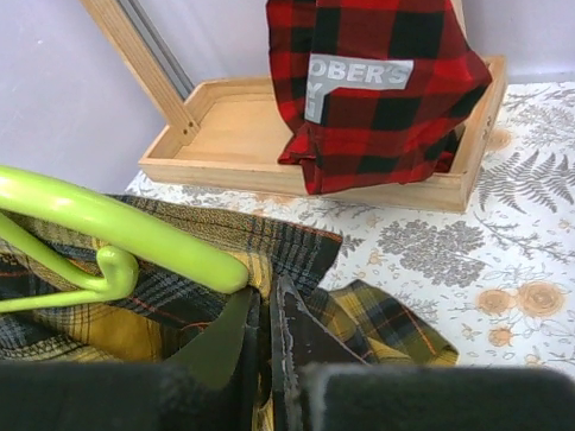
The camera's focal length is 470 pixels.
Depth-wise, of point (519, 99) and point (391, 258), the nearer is point (391, 258).
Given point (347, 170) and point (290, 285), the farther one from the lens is point (347, 170).
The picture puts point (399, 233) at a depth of 22.6 inches.
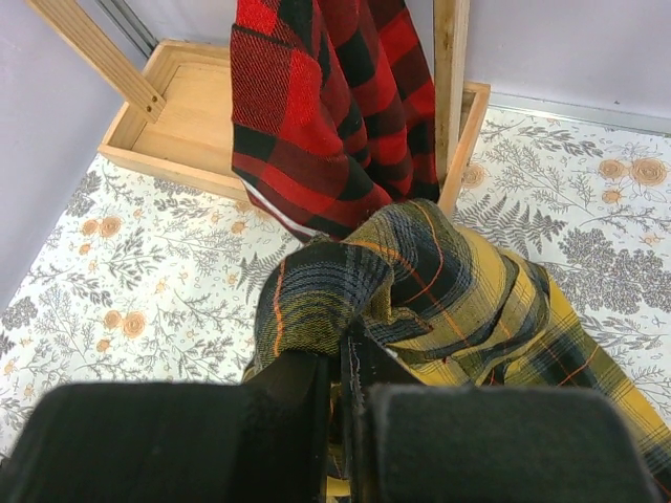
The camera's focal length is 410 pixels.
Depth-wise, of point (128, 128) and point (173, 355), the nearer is point (173, 355).
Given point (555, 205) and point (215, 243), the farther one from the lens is point (215, 243).
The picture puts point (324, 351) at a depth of 3.9 inches.
